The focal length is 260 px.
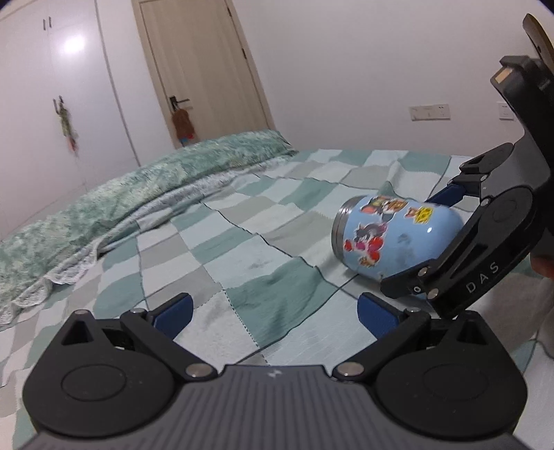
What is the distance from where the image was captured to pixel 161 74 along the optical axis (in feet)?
5.074

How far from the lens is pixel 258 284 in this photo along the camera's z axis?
0.942ft

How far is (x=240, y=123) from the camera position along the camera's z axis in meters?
2.011

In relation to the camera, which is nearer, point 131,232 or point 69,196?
point 131,232

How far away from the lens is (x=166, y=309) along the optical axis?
11.1 cm

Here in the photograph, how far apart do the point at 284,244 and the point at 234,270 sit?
77 millimetres

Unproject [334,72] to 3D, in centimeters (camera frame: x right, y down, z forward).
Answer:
(39.0, -105.6, 148.2)

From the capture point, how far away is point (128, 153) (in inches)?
61.06

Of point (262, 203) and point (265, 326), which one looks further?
point (262, 203)

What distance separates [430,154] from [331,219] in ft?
0.950

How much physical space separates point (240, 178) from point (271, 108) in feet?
5.497

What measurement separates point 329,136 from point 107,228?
1.653 metres

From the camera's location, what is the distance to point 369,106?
1430 millimetres

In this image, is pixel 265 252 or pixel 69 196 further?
pixel 69 196

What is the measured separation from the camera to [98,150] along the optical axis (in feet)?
4.647

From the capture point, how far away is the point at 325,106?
5.576 feet

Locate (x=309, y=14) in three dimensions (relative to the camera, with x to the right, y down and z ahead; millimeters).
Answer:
(225, -1477, 1312)
